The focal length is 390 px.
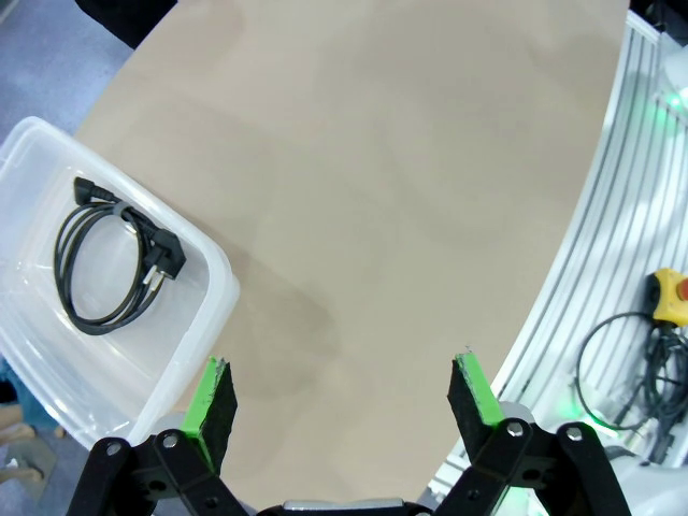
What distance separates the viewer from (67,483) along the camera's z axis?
3.872 feet

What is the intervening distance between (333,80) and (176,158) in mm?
200

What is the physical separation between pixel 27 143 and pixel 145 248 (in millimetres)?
200

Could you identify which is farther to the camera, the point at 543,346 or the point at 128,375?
the point at 543,346

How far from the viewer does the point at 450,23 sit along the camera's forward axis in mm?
417

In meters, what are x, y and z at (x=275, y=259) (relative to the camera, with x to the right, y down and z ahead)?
(-0.067, -0.004, 0.385)

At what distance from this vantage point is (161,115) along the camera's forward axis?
0.416 m

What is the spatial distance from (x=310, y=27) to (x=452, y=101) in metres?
0.199

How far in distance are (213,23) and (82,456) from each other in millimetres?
1623

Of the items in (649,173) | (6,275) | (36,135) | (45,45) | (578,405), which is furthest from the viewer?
(45,45)

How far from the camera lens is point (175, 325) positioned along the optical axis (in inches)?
14.85

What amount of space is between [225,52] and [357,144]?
216 millimetres

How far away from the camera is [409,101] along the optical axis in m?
0.403

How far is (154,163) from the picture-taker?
0.407 metres

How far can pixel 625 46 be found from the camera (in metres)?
0.568

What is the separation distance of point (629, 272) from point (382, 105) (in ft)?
1.548

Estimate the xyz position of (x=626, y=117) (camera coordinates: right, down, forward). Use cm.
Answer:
(51.9, -26.8, 54.6)

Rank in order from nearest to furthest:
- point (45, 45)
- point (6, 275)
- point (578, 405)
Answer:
point (6, 275) < point (578, 405) < point (45, 45)

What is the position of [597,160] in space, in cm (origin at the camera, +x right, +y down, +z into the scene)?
(42.1, -17.1, 53.6)

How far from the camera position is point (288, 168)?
1.304 feet

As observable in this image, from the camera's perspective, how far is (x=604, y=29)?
414mm

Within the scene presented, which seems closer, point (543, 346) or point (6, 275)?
point (6, 275)
